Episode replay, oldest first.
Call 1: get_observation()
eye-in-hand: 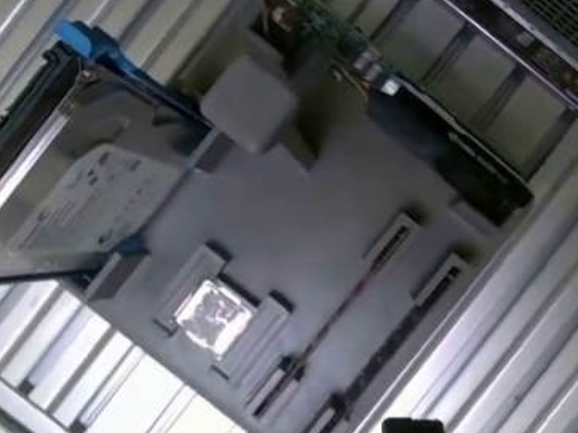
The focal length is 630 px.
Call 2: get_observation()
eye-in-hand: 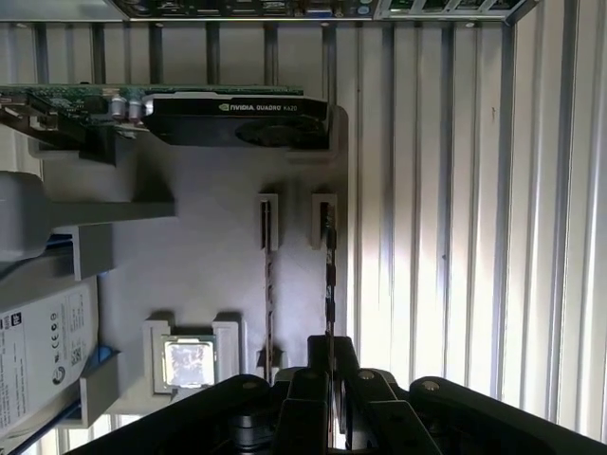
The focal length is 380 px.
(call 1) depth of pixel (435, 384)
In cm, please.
36.7 centimeters.
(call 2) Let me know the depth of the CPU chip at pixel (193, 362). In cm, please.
24.9 centimeters.
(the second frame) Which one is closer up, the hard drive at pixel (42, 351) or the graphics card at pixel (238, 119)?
The graphics card.
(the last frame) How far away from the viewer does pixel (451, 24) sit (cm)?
24.4 centimeters.
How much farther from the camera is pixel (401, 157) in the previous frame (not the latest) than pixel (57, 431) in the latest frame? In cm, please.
8.8 centimeters.
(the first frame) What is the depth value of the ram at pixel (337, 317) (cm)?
36.7 centimeters.
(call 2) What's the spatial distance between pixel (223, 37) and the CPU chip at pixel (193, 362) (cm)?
21.8 centimeters.
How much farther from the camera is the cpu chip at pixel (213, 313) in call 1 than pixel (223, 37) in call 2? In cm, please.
11.9 centimeters.
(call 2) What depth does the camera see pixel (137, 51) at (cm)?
25.0 centimeters.
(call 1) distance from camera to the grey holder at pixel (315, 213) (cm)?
37.0 centimeters.
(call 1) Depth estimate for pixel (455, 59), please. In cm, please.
36.8 centimeters.
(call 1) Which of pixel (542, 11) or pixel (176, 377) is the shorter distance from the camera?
Pixel (542, 11).
